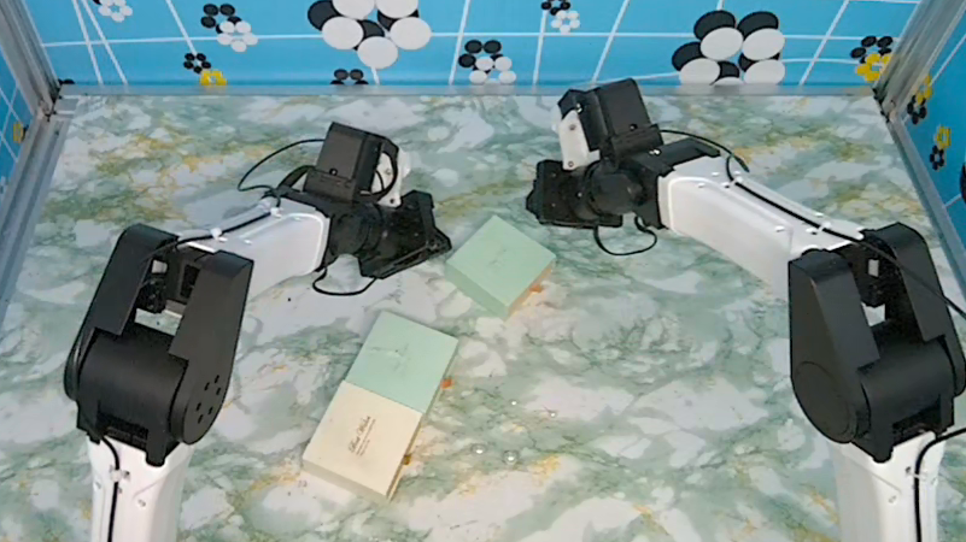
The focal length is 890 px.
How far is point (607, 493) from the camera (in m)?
0.88
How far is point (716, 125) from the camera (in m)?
1.19
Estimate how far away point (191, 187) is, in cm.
112.5
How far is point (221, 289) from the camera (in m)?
0.57
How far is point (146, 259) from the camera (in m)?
0.59
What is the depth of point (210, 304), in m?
0.57
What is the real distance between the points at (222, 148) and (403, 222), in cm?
35.3
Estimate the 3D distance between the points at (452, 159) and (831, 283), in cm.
63.8
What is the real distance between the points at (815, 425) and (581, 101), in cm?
36.6
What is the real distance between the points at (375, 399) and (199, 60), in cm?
57.1
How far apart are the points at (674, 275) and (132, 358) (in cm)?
67.3
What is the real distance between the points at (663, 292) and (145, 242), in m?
0.65
